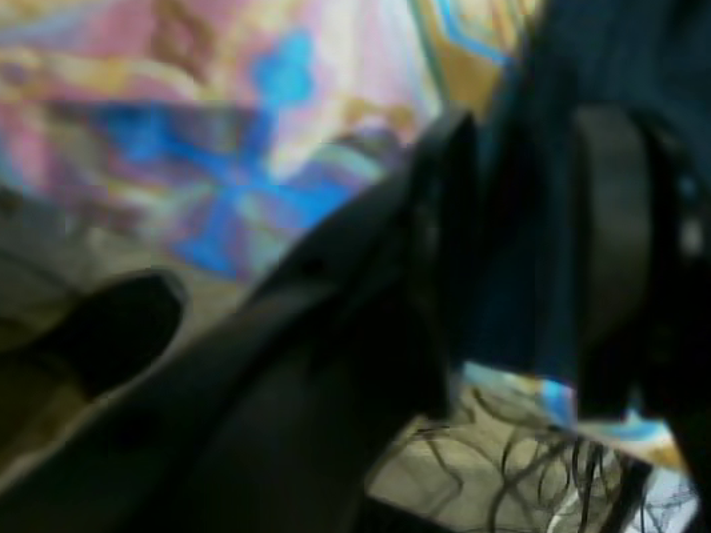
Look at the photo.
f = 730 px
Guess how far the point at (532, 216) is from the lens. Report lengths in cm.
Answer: It's roughly 15 cm from the lens.
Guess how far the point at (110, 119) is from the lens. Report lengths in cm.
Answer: It's roughly 17 cm from the lens.
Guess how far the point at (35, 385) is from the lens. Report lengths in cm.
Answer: It's roughly 73 cm from the lens.
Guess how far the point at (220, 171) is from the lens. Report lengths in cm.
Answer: It's roughly 17 cm from the lens.
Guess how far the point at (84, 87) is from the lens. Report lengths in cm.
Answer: It's roughly 17 cm from the lens.
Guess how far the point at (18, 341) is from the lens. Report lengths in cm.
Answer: It's roughly 90 cm from the lens.
